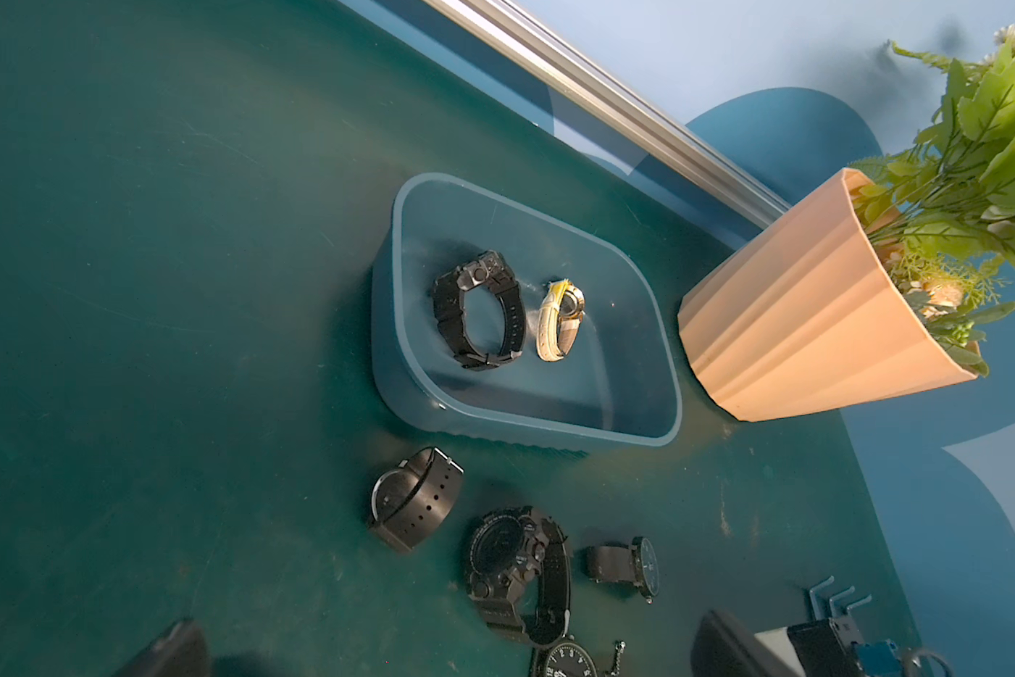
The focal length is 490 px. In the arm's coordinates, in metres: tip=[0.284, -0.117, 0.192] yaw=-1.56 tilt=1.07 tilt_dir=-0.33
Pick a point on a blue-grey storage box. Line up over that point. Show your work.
Blue-grey storage box: at (596, 399)
Going straight down, the gripper lands at: (250, 613)
Offset right in the picture ≈ 0.244 m
Offset up in the picture ≈ 0.146 m
Picture right, in the arm's axes = (cos(yaw), sin(yaw)) = (cos(-1.56), sin(-1.56)) = (0.011, -1.000)
Picture up, in the arm's axes = (-sin(yaw), cos(yaw)) = (1.000, 0.011)
Move = offset right * picture right + offset up * picture up = 0.244 * (0.011, -1.000) + 0.146 * (1.000, 0.011) = (0.149, -0.242) m
Goal = tip + move = (0.284, -0.117) + (0.149, -0.242) = (0.433, -0.359) m
Distance to move = sqrt(0.149^2 + (-0.242)^2) = 0.284 m
Lined up to begin with (within 0.02 m)? 0.284 >= 0.02, so no
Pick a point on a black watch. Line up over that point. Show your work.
Black watch: at (611, 562)
Going straight down, the gripper lands at: (250, 613)
Offset right in the picture ≈ 0.223 m
Offset up in the picture ≈ 0.030 m
Picture right, in the arm's axes = (cos(yaw), sin(yaw)) = (cos(-1.56), sin(-1.56)) = (0.011, -1.000)
Picture up, in the arm's axes = (-sin(yaw), cos(yaw)) = (1.000, 0.011)
Move = offset right * picture right + offset up * picture up = 0.223 * (0.011, -1.000) + 0.030 * (1.000, 0.011) = (0.032, -0.223) m
Goal = tip + move = (0.284, -0.117) + (0.032, -0.223) = (0.316, -0.340) m
Distance to move = sqrt(0.032^2 + (-0.223)^2) = 0.225 m
Lined up to begin with (within 0.02 m)? 0.225 >= 0.02, so no
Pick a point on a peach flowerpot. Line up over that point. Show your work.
Peach flowerpot: at (803, 336)
Going straight down, the gripper lands at: (250, 613)
Offset right in the picture ≈ 0.392 m
Offset up in the picture ≈ 0.197 m
Picture right, in the arm's axes = (cos(yaw), sin(yaw)) = (cos(-1.56), sin(-1.56)) = (0.011, -1.000)
Picture up, in the arm's axes = (-sin(yaw), cos(yaw)) = (1.000, 0.011)
Move = offset right * picture right + offset up * picture up = 0.392 * (0.011, -1.000) + 0.197 * (1.000, 0.011) = (0.201, -0.390) m
Goal = tip + move = (0.284, -0.117) + (0.201, -0.390) = (0.485, -0.507) m
Distance to move = sqrt(0.201^2 + (-0.390)^2) = 0.439 m
Lined up to begin with (within 0.02 m)? 0.439 >= 0.02, so no
